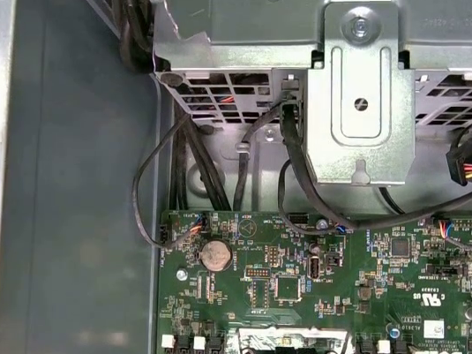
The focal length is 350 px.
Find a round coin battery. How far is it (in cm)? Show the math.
Position in the image: (214, 253)
Endpoints: (204, 266), (227, 243)
Size in the image = sqrt((227 - 204)^2 + (266 - 243)^2) = 33 px
True size: about 2.2 cm
Distance from the camera = focal length * true size / size in the image = 350 * 2.2 / 33 = 23.3 cm
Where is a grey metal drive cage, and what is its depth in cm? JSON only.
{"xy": [361, 92], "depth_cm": 15.6}
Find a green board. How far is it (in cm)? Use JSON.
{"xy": [273, 259], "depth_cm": 23.6}
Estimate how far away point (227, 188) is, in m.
0.257
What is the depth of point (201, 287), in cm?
23.8
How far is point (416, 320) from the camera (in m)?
0.228
